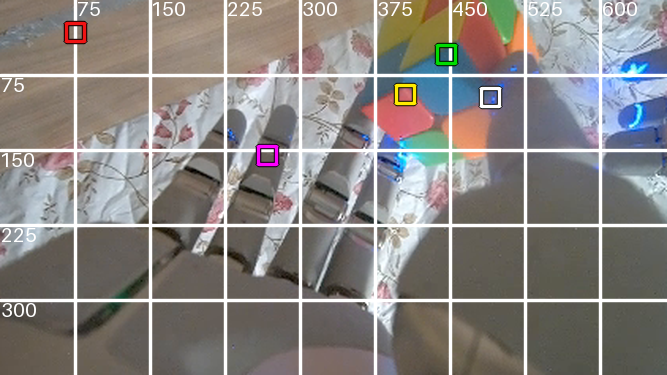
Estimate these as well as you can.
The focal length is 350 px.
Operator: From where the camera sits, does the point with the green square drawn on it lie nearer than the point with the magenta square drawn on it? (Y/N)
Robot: Y
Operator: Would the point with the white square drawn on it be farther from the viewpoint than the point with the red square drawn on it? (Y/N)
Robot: N
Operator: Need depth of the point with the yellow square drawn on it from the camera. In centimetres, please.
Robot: Estimated at 12.8 cm.
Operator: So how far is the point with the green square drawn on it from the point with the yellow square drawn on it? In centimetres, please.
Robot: My estimate is 1.8 cm.
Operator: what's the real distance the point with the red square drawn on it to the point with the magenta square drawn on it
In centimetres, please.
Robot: It comes to 22.7 cm.
